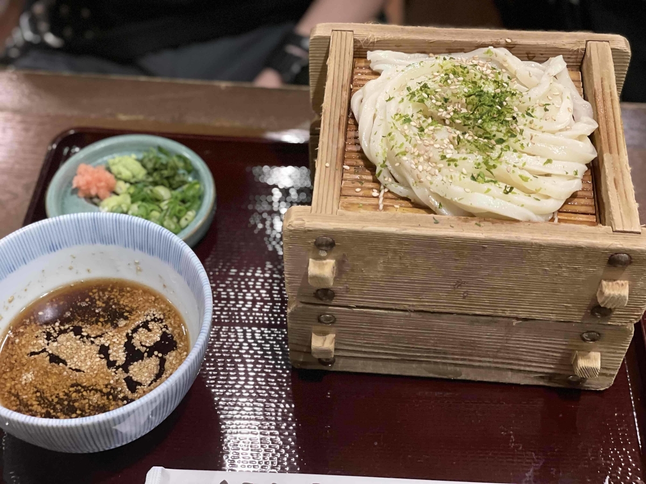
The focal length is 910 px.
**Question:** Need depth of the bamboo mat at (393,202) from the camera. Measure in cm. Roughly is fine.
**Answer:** Close to 47 centimeters.

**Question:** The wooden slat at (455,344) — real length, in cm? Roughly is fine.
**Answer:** My estimate is 18 centimeters.

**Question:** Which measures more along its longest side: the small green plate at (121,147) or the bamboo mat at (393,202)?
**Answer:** The bamboo mat, I'd say.

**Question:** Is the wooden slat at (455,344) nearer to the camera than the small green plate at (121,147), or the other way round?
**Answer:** The wooden slat is nearer.

